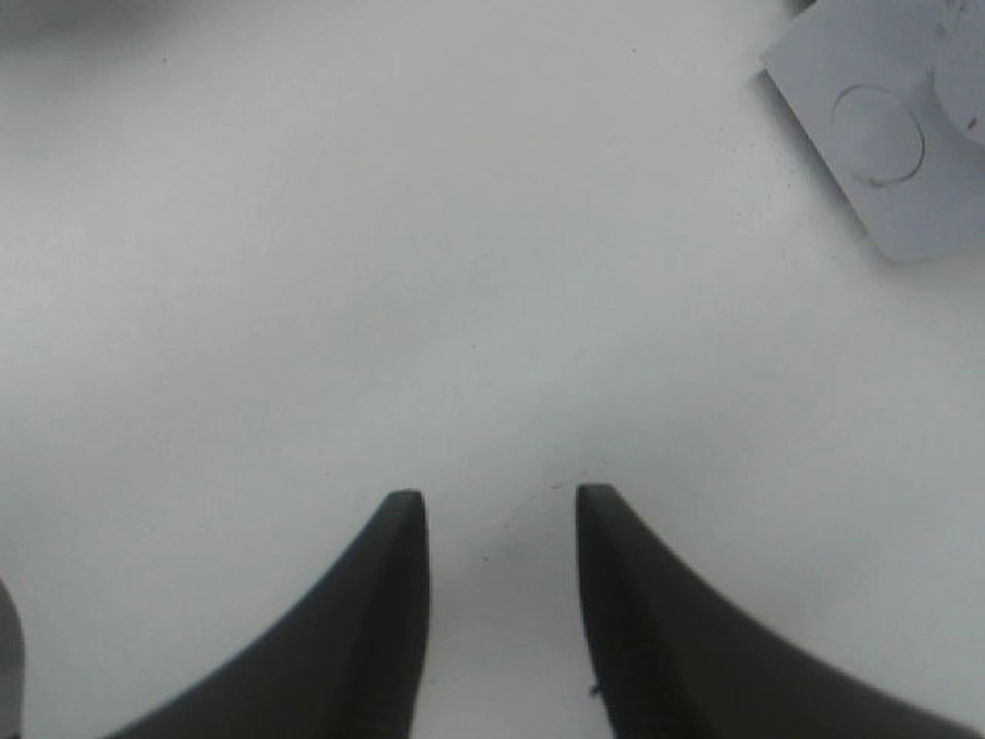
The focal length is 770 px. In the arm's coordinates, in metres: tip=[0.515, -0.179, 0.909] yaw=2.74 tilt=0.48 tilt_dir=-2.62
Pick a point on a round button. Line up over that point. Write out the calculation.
Round button: at (878, 134)
Going straight down, the gripper lands at: (356, 440)
Gap right in the picture ≈ 0.153 m
Gap up in the picture ≈ 0.099 m
Picture right, in the arm's axes = (cos(yaw), sin(yaw)) = (cos(2.74), sin(2.74)) = (-0.920, 0.391)
Picture up, in the arm's axes = (-sin(yaw), cos(yaw)) = (-0.391, -0.920)
Move = gap right * picture right + gap up * picture up = 0.153 * (-0.920, 0.391) + 0.099 * (-0.391, -0.920) = (-0.179, -0.031) m
New position = tip + move = (0.515, -0.179) + (-0.179, -0.031) = (0.336, -0.210) m
Length of the move = sqrt((-0.179)^2 + (-0.031)^2) = 0.182 m
Already lined up (within 0.02 m)? 0.182 >= 0.02, so no
